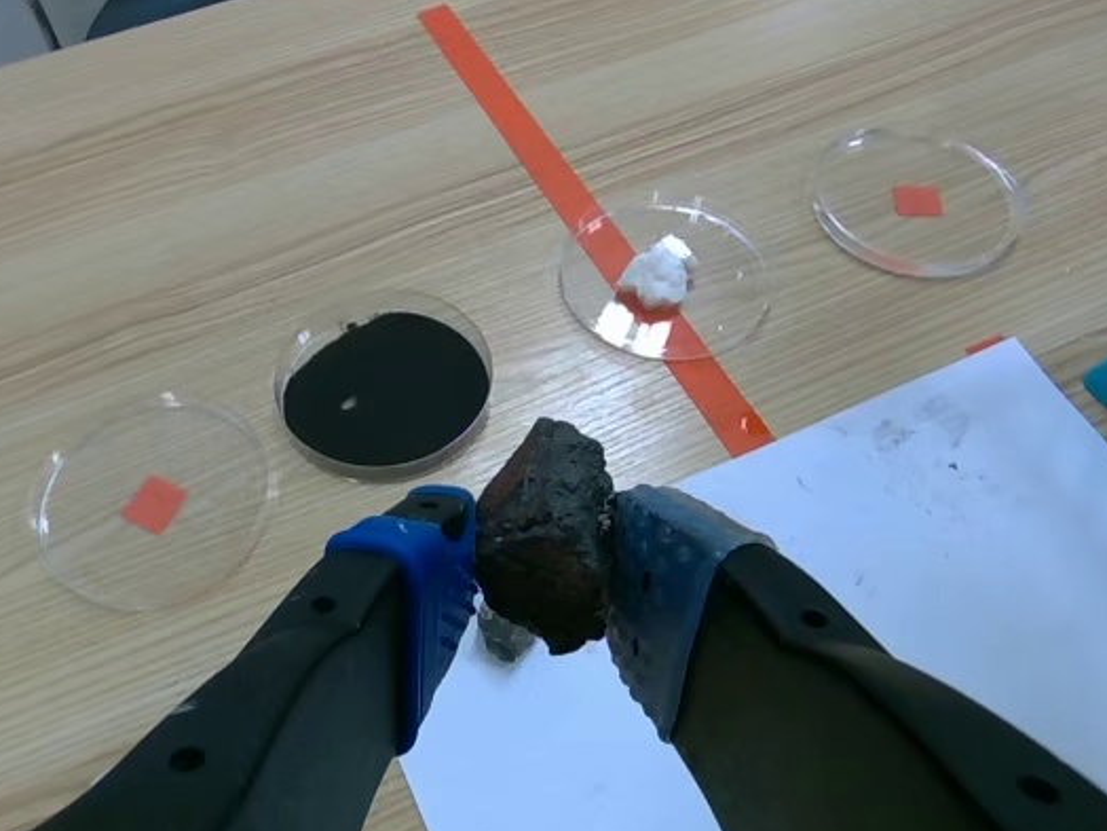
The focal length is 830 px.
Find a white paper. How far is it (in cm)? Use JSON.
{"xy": [951, 506], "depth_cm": 30.9}
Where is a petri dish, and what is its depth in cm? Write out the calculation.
Location: (922, 206)
Edge pixels: (812, 188), (1022, 223)
Size in pixels = √((1022 − 812)² + (223 − 188)²) = 213 px
True size ≈ 9.3 cm
Distance from the camera = focal length × true size ÷ size in pixels = 830 × 9.3 ÷ 213 = 36.2 cm
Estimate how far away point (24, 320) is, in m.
0.36
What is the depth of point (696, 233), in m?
0.38
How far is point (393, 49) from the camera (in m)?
0.45
